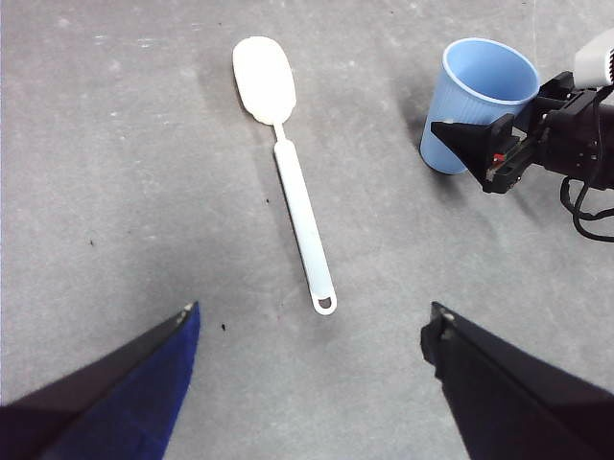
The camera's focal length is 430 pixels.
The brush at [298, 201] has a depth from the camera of three hundred eighty-one millimetres.
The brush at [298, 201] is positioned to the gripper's left.
